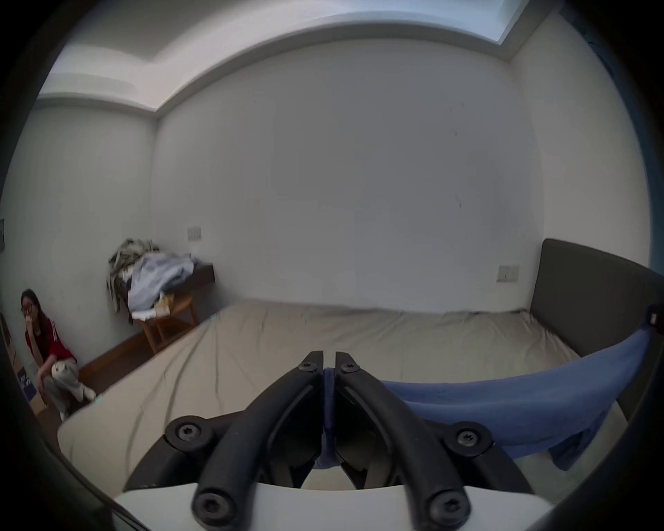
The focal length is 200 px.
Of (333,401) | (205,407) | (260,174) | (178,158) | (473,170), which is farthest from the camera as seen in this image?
(178,158)

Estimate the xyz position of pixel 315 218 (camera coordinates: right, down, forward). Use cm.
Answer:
(-9.2, -26.5, 105.8)

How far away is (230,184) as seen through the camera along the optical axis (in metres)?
1.123

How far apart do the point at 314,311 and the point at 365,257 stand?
16.39 inches

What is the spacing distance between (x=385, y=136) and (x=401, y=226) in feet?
1.635

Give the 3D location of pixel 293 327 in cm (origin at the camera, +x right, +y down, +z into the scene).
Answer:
(-19.3, 30.0, 92.5)

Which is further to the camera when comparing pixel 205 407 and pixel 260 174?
pixel 260 174

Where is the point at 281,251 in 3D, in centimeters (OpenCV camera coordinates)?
(-30.3, -9.0, 115.0)

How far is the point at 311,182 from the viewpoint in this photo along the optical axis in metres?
1.015

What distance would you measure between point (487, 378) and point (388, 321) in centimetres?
56.1

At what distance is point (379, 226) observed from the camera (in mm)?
992

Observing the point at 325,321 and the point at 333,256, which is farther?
the point at 333,256

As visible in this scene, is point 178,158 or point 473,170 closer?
point 473,170

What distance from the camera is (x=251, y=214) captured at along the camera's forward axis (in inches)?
44.80

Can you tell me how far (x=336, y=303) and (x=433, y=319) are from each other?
1.842ft

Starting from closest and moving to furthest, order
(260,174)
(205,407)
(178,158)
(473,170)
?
(205,407) < (473,170) < (260,174) < (178,158)

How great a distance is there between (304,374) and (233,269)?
136.6cm

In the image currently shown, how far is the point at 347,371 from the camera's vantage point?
0.278 feet

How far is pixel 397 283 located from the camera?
1040 mm

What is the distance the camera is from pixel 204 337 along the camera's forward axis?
2.603 feet

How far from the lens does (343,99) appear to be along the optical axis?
2.800 ft

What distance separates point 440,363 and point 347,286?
644 mm

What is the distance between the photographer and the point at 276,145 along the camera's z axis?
3.286 feet
